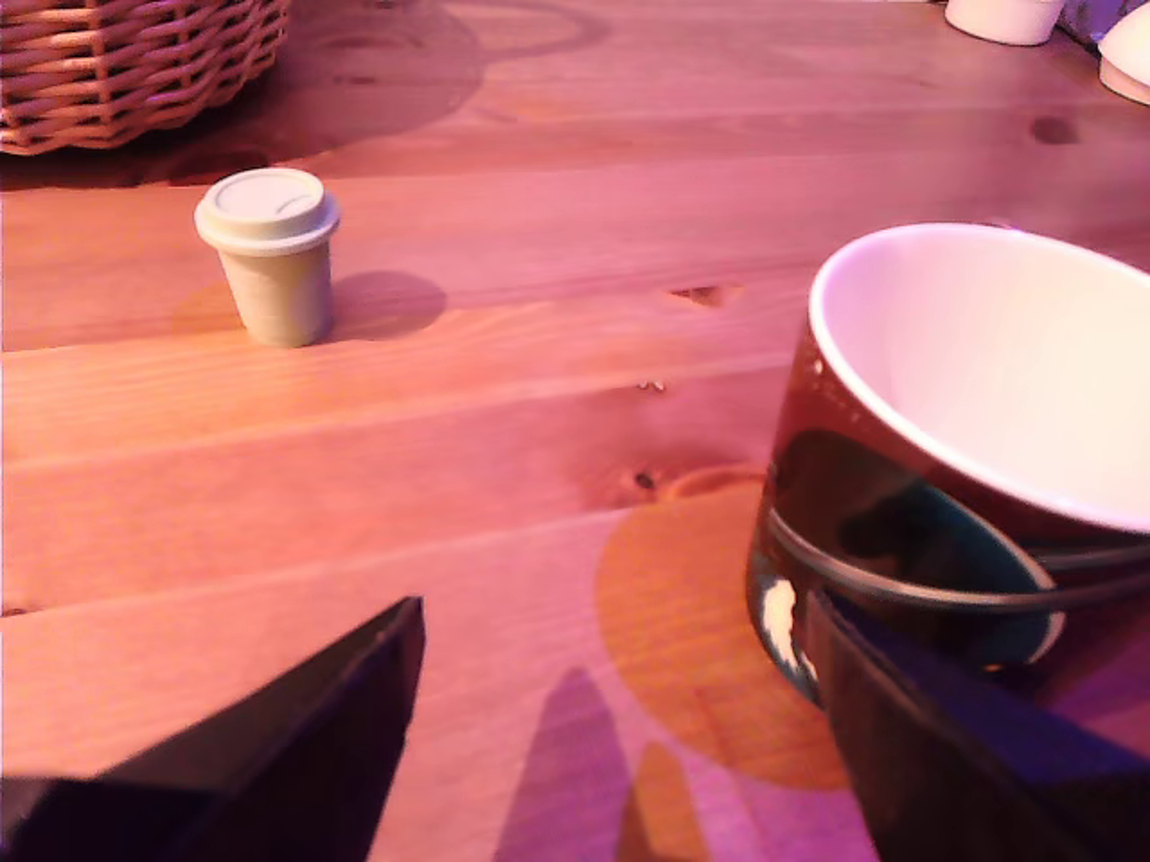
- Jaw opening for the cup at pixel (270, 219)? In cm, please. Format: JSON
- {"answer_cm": 3.3}
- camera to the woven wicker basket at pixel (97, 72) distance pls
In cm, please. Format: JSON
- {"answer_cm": 27.1}
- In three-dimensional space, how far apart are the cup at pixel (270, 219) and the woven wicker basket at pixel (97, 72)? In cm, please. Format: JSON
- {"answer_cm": 11.8}
